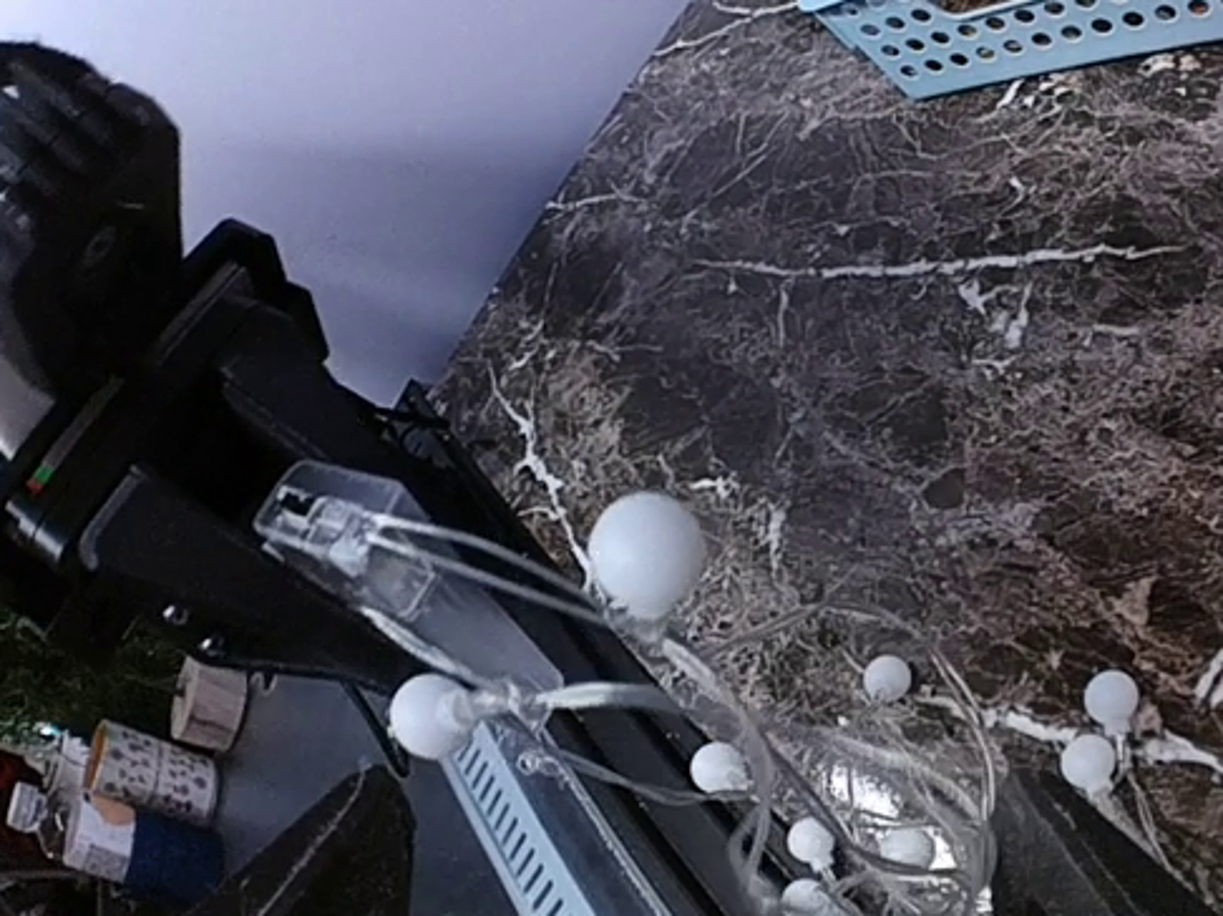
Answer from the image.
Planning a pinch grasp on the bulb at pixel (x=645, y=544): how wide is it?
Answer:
About 15 millimeters across.
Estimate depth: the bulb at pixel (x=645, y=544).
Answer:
Looks like 110 millimeters.
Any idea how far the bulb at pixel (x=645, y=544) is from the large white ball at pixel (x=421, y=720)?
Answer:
Approximately 63 millimeters.
